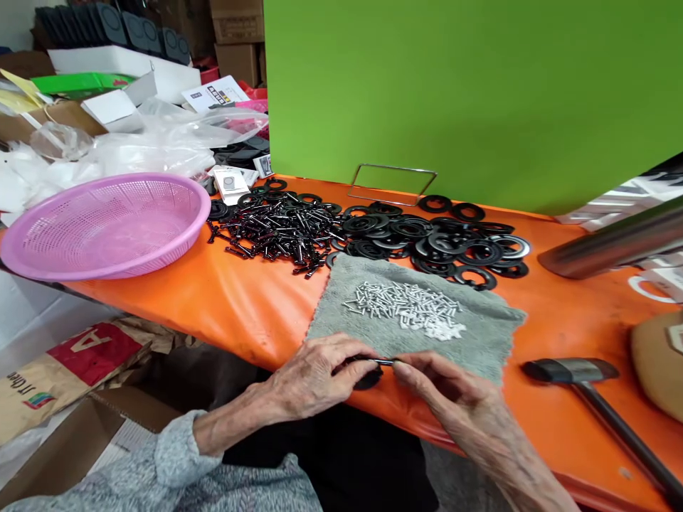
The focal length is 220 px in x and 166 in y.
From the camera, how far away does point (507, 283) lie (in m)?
0.470

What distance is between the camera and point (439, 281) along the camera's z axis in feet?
1.328

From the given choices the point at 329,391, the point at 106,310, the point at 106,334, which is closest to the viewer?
the point at 329,391

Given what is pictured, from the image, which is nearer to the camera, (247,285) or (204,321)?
(204,321)

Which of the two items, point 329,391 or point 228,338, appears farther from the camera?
point 228,338

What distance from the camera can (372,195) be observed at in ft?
1.857

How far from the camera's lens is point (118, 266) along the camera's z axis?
21.3cm

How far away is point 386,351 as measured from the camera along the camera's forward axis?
32.4 centimetres

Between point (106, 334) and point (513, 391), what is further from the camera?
point (106, 334)

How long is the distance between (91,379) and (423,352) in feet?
2.355

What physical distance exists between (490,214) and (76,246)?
0.843 m

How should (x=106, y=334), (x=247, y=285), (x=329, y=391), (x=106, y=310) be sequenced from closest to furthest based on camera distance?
(x=329, y=391)
(x=247, y=285)
(x=106, y=334)
(x=106, y=310)

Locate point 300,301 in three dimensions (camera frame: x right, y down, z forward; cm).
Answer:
(-6.3, 9.2, 34.2)

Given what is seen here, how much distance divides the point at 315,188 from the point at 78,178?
0.522m

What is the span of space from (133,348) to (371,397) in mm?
624

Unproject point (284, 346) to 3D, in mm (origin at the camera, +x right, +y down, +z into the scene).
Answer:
(-75, 161, 290)

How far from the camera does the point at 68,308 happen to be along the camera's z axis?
1.351 feet

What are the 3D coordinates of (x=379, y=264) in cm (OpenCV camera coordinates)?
(5.3, 1.8, 39.4)

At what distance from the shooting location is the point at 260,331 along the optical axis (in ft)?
0.959

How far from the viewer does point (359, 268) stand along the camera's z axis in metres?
0.390

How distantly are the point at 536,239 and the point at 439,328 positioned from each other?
1.063 feet

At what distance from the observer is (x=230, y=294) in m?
0.320

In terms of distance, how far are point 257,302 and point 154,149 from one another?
0.493 meters
